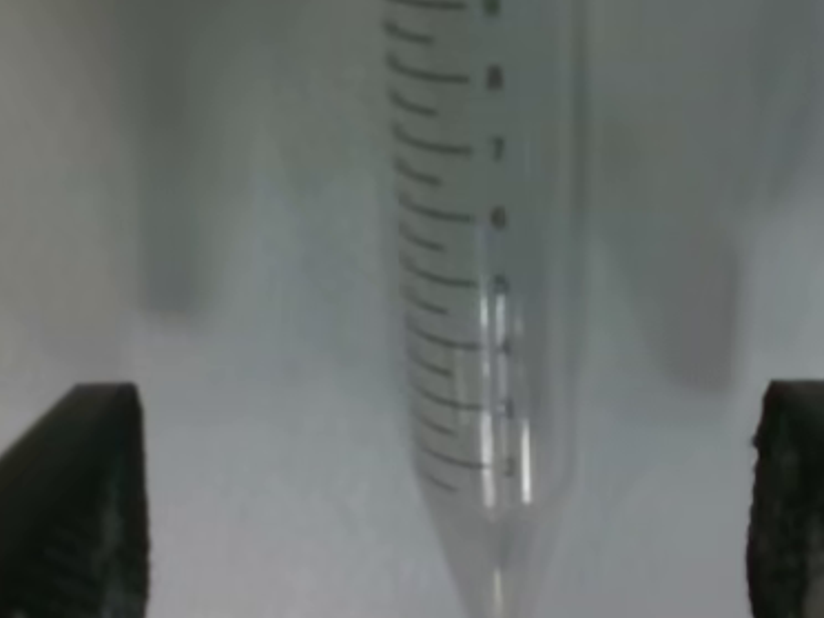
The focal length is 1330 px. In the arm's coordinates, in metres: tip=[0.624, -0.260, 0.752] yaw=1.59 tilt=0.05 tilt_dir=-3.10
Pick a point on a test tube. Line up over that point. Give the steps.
Test tube: at (466, 156)
Going straight down, the gripper lands at: (439, 378)
Offset right in the picture: about 0.002 m
Offset up in the picture: about 0.024 m
Picture right, in the arm's axes = (cos(yaw), sin(yaw)) = (cos(1.59), sin(1.59)) = (-0.019, 1.000)
Picture up, in the arm's axes = (-sin(yaw), cos(yaw)) = (-1.000, -0.019)
Move = offset right * picture right + offset up * picture up = 0.002 * (-0.019, 1.000) + 0.024 * (-1.000, -0.019) = (-0.024, 0.002) m
New position = tip + move = (0.624, -0.260) + (-0.024, 0.002) = (0.600, -0.258) m
Distance to move = sqrt((-0.024)^2 + 0.002^2) = 0.024 m
Lined up to begin with (within 0.02 m)? 0.024 >= 0.02, so no
